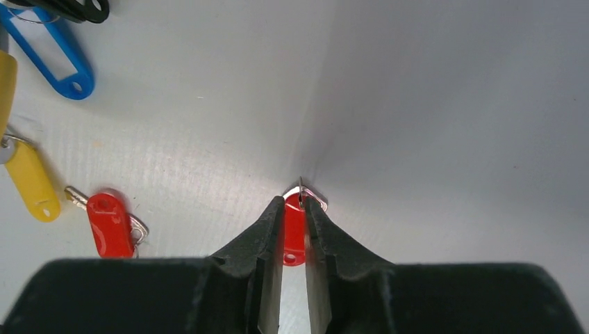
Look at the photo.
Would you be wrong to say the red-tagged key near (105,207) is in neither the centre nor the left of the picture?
Yes.
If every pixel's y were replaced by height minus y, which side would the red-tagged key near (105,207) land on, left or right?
Left.
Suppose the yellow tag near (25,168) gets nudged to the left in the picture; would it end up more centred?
No.
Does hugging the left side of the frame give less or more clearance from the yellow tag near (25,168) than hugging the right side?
Less.
